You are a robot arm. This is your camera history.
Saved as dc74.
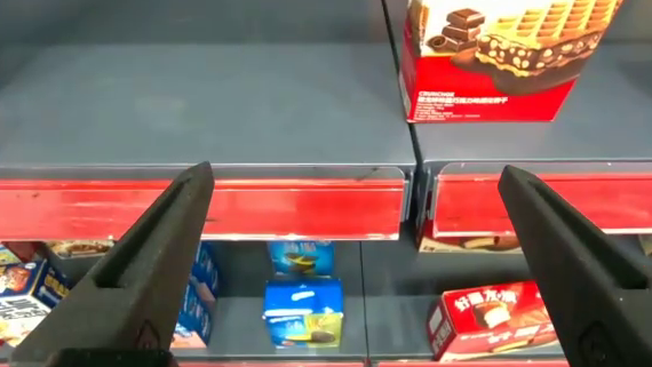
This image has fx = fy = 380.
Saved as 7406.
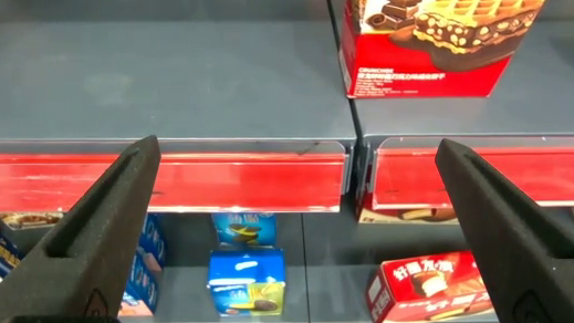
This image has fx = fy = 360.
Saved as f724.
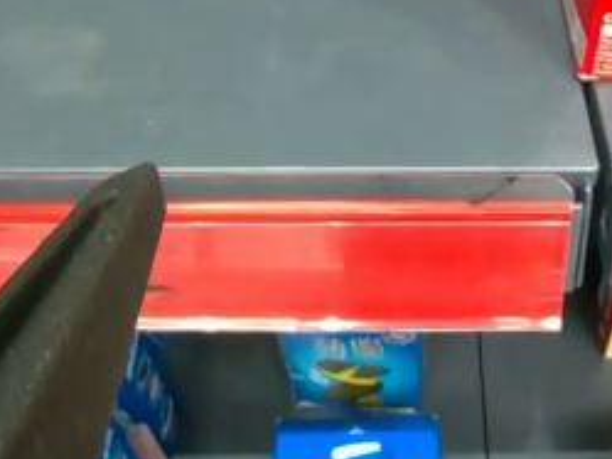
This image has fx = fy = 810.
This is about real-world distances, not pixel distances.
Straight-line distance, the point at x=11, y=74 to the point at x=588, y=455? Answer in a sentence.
From the point at x=11, y=74 to the point at x=588, y=455 it is 478 millimeters.
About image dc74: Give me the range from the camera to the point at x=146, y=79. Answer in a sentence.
Measured from the camera, the point at x=146, y=79 is 282 millimeters away.
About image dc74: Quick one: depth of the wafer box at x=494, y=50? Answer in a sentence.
Measured from the camera, the wafer box at x=494, y=50 is 203 millimeters away.
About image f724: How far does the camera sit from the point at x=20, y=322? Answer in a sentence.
The point at x=20, y=322 is at a depth of 95 millimeters.
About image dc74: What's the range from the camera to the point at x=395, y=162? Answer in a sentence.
The point at x=395, y=162 sits 222 millimeters from the camera.
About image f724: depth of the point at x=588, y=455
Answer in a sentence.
The camera depth at the point at x=588, y=455 is 571 millimeters.
